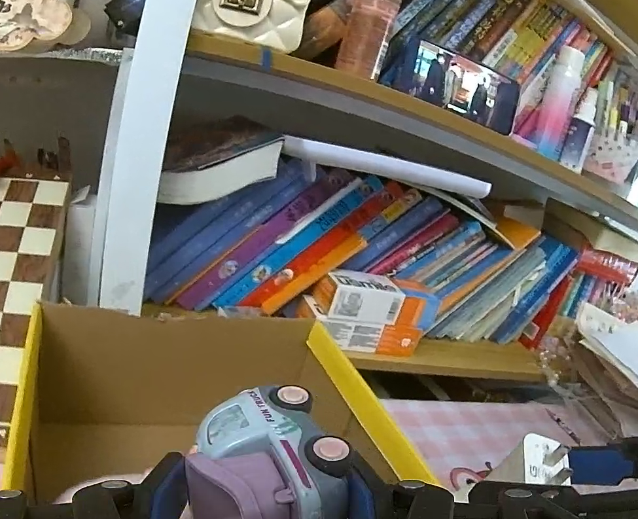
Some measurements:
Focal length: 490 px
Is the pink spray bottle at 373,11 set back farther from the camera than pixel 124,472? Reply YES or NO.
YES
What's the camera depth reading for pixel 498,27 (cm)? No need to be exact.
Estimated at 53 cm.
What's the z-distance of pixel 399,260 from the camera (cm)? No need to be exact.
I'd estimate 60 cm.
